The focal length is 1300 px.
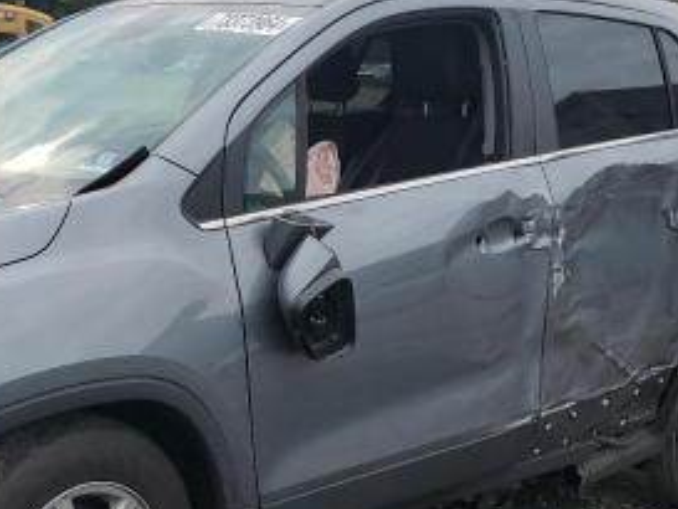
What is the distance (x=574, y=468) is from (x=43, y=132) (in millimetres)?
2098

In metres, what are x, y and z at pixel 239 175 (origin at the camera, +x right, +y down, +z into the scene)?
(-0.25, -0.20, 3.26)

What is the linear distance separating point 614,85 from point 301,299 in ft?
5.56

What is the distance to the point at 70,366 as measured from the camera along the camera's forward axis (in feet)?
9.05

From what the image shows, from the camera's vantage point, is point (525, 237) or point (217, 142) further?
point (525, 237)

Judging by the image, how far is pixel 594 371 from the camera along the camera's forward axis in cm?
419

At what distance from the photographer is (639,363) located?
14.3 feet

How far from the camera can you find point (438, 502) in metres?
3.83

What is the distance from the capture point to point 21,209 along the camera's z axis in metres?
2.97

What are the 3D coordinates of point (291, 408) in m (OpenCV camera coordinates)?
(-0.12, 0.38, 3.25)

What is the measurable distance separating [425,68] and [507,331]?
0.80m

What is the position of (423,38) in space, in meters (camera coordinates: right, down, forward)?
(0.24, -0.62, 3.91)

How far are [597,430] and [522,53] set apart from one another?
122 centimetres

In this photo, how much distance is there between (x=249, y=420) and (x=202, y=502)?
0.24 metres

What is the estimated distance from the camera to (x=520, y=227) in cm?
385

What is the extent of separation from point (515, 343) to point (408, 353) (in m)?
0.46

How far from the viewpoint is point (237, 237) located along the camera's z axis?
3.19 meters

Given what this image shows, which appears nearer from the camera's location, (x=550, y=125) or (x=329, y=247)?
(x=329, y=247)

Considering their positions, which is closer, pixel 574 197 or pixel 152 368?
pixel 152 368

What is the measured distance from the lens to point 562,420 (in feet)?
13.5

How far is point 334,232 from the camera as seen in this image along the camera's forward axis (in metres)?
3.37
